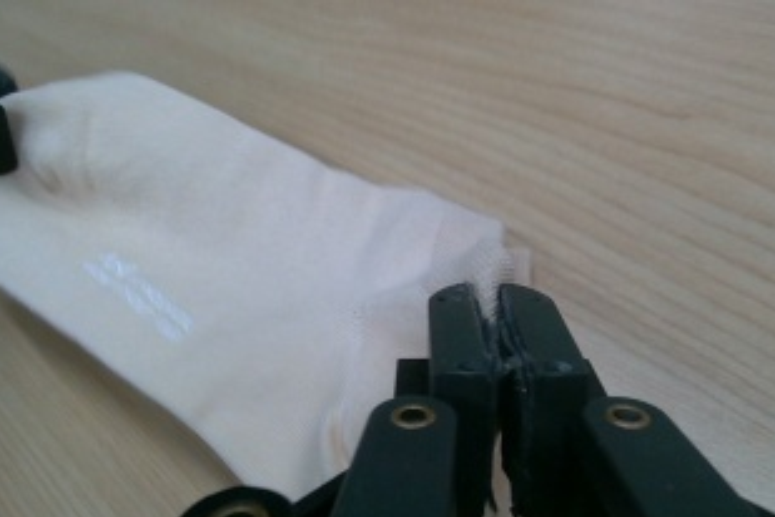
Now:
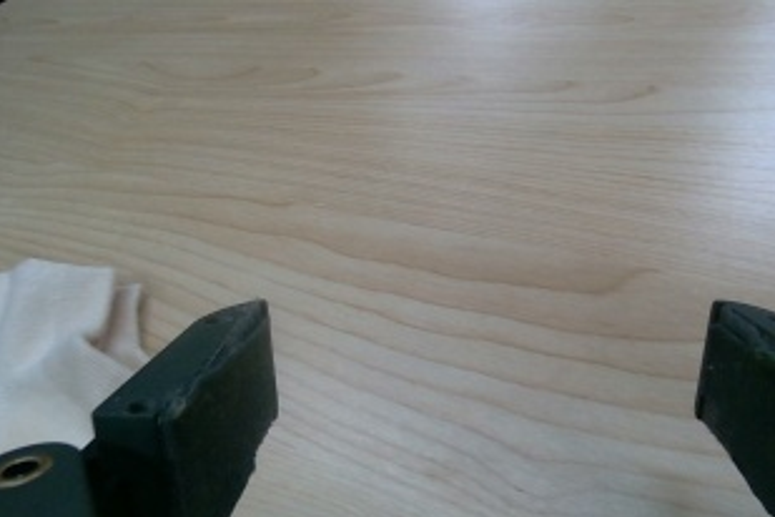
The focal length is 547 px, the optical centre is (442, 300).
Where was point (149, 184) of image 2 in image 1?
[485, 61]
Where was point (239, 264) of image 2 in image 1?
[637, 184]
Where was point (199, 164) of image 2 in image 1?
[546, 45]
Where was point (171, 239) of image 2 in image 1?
[536, 136]
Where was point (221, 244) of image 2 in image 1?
[605, 154]
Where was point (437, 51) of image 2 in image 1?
out of view
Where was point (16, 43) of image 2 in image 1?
out of view
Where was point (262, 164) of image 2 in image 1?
[634, 57]
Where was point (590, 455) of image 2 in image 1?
out of view
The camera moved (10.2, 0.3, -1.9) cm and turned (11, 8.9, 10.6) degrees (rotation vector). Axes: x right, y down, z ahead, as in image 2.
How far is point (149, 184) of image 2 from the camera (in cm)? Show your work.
Match in image 1: (485, 61)
Lens distortion: small
Without the rotation = (485, 61) rotated by (-11, -8.9, -10.6) degrees = (367, 180)
Disparity in x = 367 - 149 = 218 px
Pixels from centre = 367 - 442 = -75 px
Depth = (focal length * move right - pixels from centre * move ahead) / disparity = (547 * 10.2 - (-75) * (-1.9)) / 218 = (5579.4 - 142.5) / 218 = 5436.9 / 218 = 24.9 cm
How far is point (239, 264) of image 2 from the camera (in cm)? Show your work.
Match in image 1: (637, 184)
Lens distortion: small
Without the rotation = (637, 184) rotated by (-11, -8.9, -10.6) degrees = (529, 269)
Disparity in x = 529 - 239 = 290 px
Pixels from centre = 529 - 442 = 87 px
Depth = (focal length * move right - pixels from centre * move ahead) / disparity = (547 * 10.2 - 87 * (-1.9)) / 290 = (5579.4 - (-165.3)) / 290 = 5744.7 / 290 = 19.8 cm
